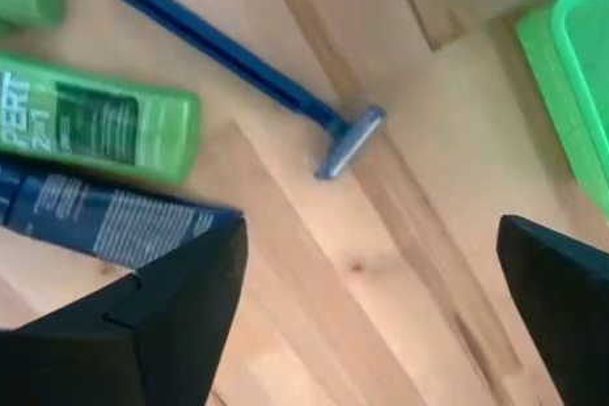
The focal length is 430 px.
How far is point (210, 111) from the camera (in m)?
0.183
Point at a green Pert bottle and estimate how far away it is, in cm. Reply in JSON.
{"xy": [70, 111], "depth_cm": 15.3}
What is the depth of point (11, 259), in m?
0.196
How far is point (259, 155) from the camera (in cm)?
19.1
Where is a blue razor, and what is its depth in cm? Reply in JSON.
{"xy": [253, 66], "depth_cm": 17.2}
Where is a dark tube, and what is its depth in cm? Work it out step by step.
Position in the image: (97, 218)
Edges: (86, 252), (103, 182)
Size in the image = √((103 - 86)² + (252 - 182)²) = 72 px
Actual size ≈ 3.0 cm
Depth = focal length · actual size / size in the image = 430 · 3.0 / 72 = 17.9 cm
